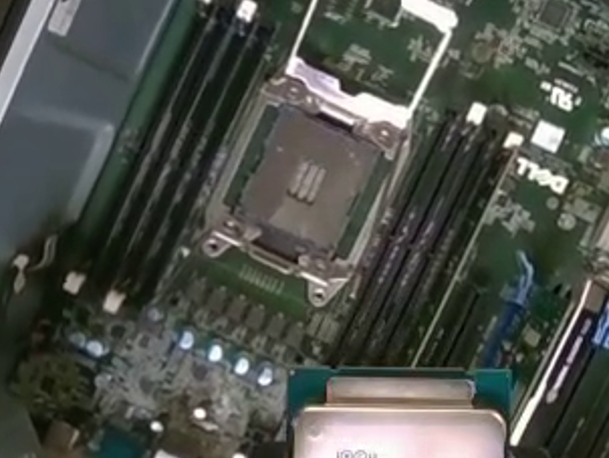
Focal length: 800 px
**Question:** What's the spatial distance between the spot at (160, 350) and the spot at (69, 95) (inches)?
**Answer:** 5.4 inches

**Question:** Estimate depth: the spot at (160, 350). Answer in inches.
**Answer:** 15.2 inches

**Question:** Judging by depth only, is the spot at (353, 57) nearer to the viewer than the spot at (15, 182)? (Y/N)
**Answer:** N

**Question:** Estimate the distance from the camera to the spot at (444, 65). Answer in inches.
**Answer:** 14.7 inches

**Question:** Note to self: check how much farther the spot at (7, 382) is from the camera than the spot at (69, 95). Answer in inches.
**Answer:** 3.2 inches

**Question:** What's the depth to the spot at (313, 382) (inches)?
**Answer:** 6.4 inches

